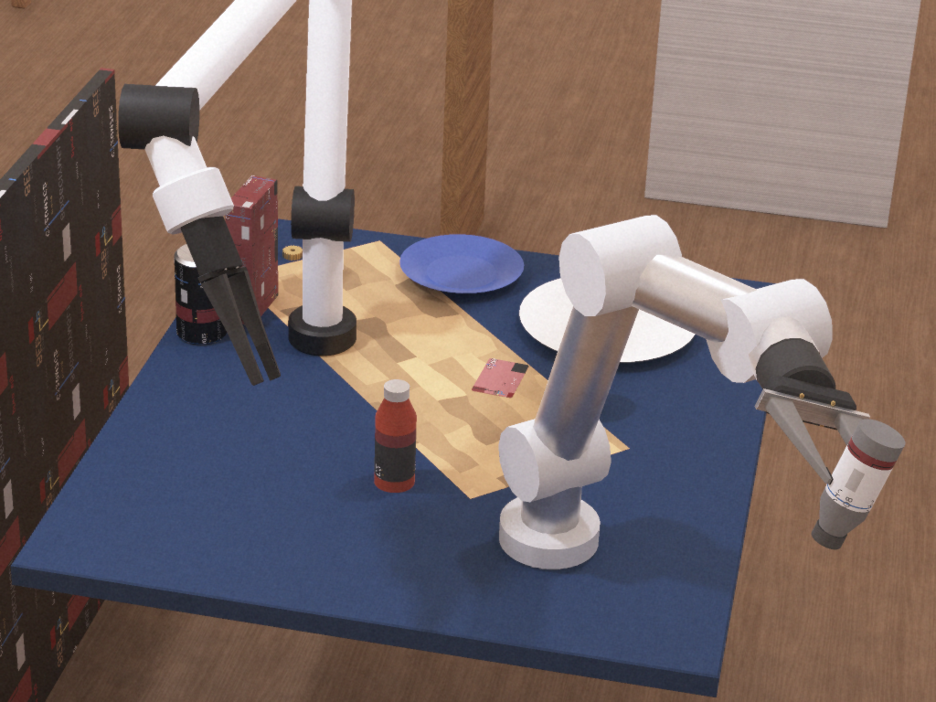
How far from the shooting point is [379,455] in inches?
102.78

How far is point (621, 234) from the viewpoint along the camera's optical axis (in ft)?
7.360

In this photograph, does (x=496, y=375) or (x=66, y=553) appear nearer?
(x=66, y=553)

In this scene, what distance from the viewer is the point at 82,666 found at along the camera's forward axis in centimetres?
332.5

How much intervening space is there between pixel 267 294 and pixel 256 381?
27.42 inches

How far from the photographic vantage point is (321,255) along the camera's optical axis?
283.6 centimetres

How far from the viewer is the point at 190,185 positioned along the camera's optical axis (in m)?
2.292

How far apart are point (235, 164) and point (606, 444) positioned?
2498mm

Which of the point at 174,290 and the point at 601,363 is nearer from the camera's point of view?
the point at 601,363

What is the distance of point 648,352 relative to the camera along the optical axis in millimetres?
2910

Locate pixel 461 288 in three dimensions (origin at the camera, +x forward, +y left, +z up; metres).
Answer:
(3.058, 0.009, 0.086)

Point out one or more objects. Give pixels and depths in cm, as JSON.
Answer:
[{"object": "gear", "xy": [292, 252], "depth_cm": 311.9}, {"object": "card", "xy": [500, 377], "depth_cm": 286.2}]

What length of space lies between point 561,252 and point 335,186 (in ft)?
1.960

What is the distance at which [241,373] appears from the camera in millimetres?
2850

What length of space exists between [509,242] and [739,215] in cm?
51.5

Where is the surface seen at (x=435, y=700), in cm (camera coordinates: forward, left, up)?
(328.8, 4.8, -51.6)

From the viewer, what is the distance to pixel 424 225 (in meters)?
4.611
